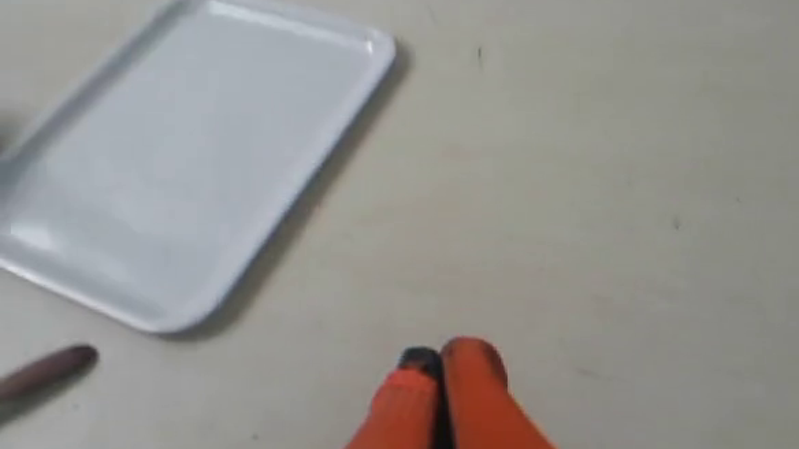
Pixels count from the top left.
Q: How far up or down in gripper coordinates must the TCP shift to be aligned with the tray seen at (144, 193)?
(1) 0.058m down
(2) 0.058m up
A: 1
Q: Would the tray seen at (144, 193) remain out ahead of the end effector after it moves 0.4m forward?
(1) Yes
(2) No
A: 2
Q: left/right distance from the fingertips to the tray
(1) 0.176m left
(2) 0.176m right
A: 1
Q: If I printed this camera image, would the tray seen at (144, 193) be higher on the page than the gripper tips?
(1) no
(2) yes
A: 2
